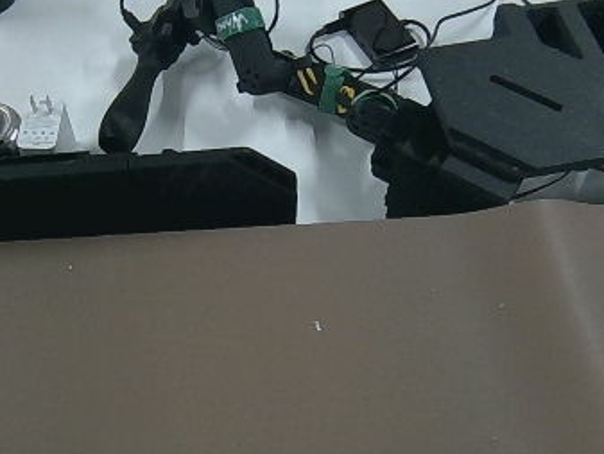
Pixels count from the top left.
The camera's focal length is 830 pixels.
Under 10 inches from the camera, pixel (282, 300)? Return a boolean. False
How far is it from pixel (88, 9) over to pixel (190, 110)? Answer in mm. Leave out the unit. 163
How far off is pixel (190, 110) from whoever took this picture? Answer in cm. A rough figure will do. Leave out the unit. 74
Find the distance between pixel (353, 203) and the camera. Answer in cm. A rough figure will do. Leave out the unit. 69
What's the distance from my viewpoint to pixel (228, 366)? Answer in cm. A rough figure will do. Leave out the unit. 49
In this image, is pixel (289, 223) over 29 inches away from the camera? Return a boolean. False
